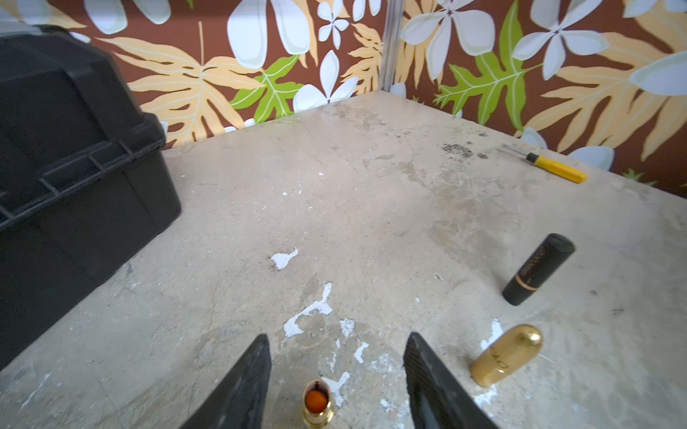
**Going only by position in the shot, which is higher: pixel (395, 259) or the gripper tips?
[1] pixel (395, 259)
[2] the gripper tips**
1

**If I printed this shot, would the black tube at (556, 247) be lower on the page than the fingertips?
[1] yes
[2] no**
2

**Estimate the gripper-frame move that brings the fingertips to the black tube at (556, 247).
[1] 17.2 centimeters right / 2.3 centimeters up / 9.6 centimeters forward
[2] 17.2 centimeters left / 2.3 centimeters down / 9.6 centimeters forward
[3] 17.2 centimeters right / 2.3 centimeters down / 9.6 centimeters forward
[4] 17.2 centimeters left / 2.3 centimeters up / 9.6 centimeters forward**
3

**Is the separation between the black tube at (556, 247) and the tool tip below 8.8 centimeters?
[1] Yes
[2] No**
2

